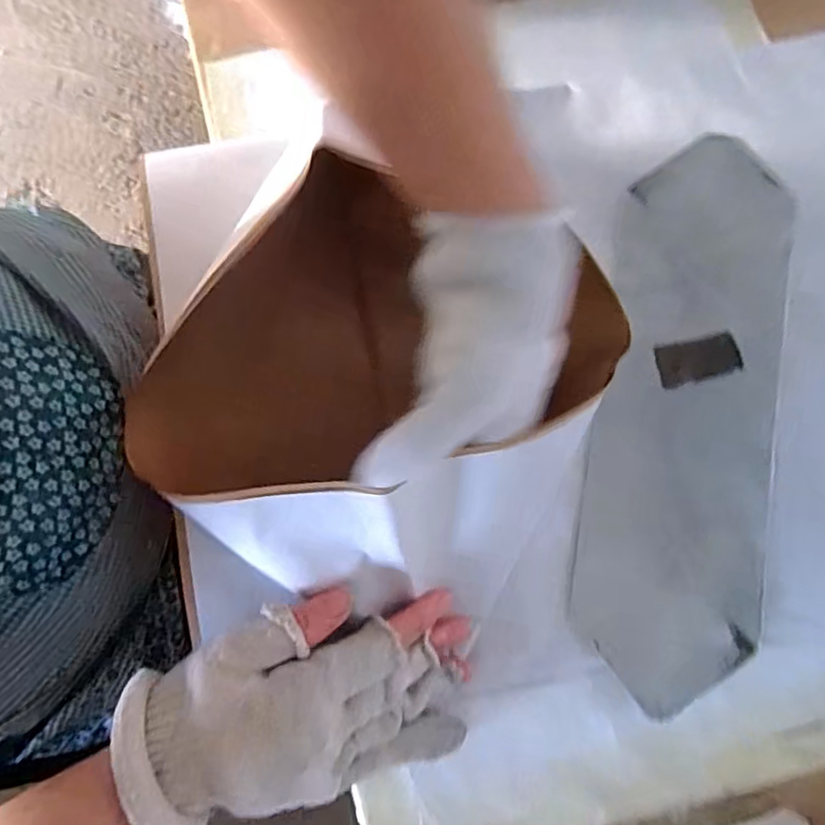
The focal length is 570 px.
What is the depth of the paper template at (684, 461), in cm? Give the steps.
Edge pixels: (702, 136), (655, 720)
Physical size ≈ 33.6 cm
Size in the image = √((702 - 655)² + (720 - 136)²) = 586 px
Depth = focal length · physical size / size in the image = 570 · 33.6 / 586 = 32.7 cm
